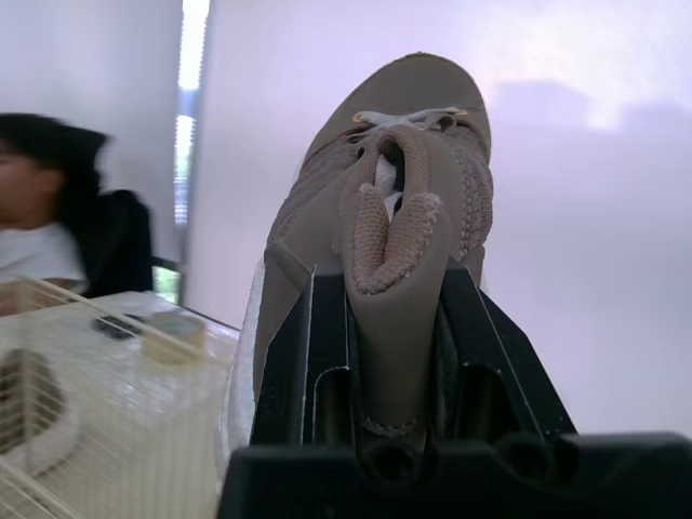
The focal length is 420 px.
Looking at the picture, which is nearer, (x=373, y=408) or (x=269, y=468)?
(x=269, y=468)

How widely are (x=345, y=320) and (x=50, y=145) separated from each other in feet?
3.41

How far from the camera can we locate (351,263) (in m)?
0.07

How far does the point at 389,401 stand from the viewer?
0.07 metres

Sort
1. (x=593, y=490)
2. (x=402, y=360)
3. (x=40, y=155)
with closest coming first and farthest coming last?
(x=593, y=490) < (x=402, y=360) < (x=40, y=155)

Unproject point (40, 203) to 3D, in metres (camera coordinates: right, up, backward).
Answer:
(-0.644, 0.116, -0.882)

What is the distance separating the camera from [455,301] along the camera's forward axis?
0.227ft

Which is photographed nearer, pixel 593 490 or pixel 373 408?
pixel 593 490

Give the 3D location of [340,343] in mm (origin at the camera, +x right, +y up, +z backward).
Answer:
(-1, -13, -63)

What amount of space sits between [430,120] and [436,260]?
0.285ft

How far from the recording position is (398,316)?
0.07 m

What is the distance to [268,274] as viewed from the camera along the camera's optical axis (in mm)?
114

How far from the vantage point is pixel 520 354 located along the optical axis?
2.53 inches

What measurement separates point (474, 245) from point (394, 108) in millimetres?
81

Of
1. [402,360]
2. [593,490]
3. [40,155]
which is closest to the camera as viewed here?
[593,490]

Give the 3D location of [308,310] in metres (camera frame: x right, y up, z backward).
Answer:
(-0.006, -0.008, -0.068)

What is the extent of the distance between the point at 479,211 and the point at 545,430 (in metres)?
0.06

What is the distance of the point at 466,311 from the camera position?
0.222 feet

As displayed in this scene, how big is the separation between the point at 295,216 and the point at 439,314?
0.05m

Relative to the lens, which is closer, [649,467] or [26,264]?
[649,467]

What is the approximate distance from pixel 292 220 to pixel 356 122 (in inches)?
2.23

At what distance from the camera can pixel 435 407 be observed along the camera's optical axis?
70 mm

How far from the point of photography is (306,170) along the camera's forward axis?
0.442 ft
